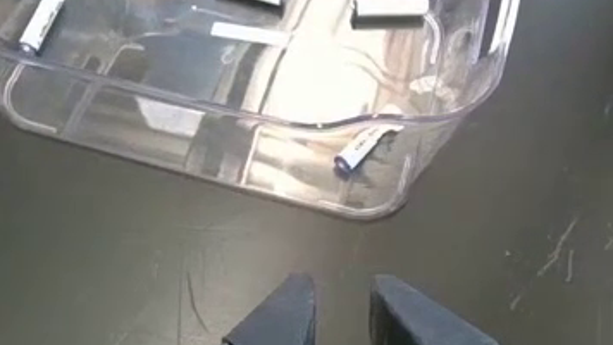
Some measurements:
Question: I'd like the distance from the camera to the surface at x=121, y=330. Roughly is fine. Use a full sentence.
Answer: From the viewpoint of this photo, the surface at x=121, y=330 is 24 cm away.

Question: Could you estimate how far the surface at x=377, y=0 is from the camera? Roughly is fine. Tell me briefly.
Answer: The surface at x=377, y=0 is at a depth of 33 cm.

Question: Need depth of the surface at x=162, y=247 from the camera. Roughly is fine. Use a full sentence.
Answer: Measured from the camera, the surface at x=162, y=247 is 26 cm away.

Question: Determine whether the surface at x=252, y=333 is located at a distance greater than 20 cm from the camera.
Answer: no

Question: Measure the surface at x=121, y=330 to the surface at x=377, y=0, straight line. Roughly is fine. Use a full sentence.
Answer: The distance from the surface at x=121, y=330 to the surface at x=377, y=0 is 23 cm.

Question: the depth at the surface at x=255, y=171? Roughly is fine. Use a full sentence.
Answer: From the viewpoint of this photo, the surface at x=255, y=171 is 28 cm away.

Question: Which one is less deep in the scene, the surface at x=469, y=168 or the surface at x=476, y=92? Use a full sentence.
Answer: Measured from the camera, the closer of the surface at x=469, y=168 and the surface at x=476, y=92 is the surface at x=476, y=92.

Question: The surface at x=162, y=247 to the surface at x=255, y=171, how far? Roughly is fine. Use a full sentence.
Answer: Measured point to point, the surface at x=162, y=247 and the surface at x=255, y=171 are 6 cm apart.

